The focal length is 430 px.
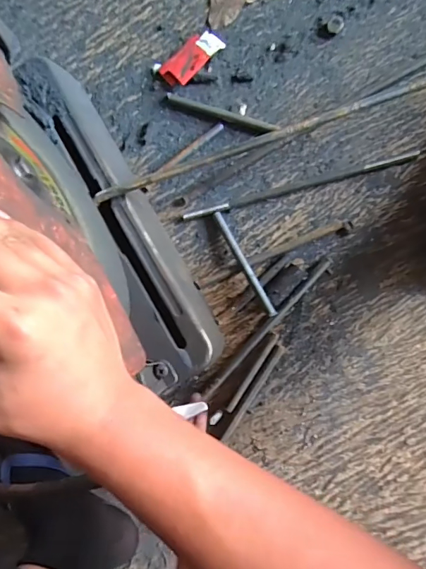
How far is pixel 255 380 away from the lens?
555 mm

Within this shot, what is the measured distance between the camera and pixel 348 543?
0.193m

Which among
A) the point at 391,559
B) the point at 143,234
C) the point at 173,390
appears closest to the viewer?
the point at 391,559

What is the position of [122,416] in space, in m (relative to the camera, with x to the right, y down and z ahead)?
(-0.047, 0.069, 0.224)

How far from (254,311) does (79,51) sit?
0.440m

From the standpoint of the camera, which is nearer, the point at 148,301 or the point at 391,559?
the point at 391,559

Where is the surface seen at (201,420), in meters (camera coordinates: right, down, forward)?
(-0.014, 0.164, 0.517)

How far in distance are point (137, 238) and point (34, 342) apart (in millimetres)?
339

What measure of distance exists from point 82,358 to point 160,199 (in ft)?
1.322

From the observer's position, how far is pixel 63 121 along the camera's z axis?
53.3cm

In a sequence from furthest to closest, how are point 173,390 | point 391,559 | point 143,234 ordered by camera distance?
point 173,390 → point 143,234 → point 391,559

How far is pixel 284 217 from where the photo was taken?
555mm

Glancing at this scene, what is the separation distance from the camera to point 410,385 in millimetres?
530

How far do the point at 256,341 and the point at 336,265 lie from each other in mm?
141

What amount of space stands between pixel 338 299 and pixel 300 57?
0.315 metres

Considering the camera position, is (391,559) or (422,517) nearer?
(391,559)

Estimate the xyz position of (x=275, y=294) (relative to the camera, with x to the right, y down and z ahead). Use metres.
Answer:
(0.078, 0.012, 0.533)

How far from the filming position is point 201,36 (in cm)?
56.4

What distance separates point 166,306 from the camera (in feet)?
1.688

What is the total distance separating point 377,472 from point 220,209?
0.387 m

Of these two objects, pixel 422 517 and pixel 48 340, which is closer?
pixel 48 340

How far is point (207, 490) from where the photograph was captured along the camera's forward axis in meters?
0.203

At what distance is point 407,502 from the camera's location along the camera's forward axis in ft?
1.744
